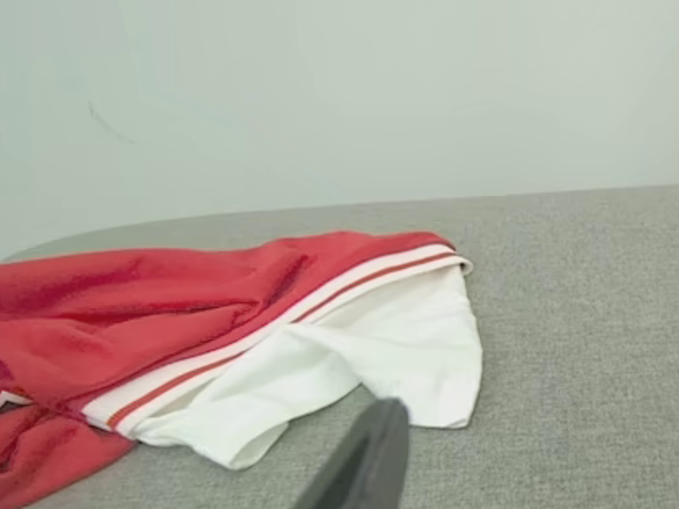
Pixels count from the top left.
**Is the surface at column 366, row 287 out past 0.2 m from the camera? Write 1 for yes and 0 for no.**
1

**Say which is nearer to the lens: the surface at column 642, row 36 or the surface at column 552, row 372.**
the surface at column 552, row 372

**The surface at column 542, row 70 or the surface at column 301, row 340: which one is nearer the camera?**
the surface at column 301, row 340

**Along the viewing direction, how far away is the surface at column 413, row 131?**
0.643 m

**Give me the range from the camera to the surface at column 0, row 165.**
0.728 m

**Find the distance between the surface at column 366, row 287 and the surface at column 552, row 372.**
0.092 m

**I need the actual distance from the surface at column 642, row 36 to the surface at column 0, row 165, not the on-screen one.**
0.512 m

**How far is it from the surface at column 413, row 131 over to the surface at column 301, row 340?**
0.376 m

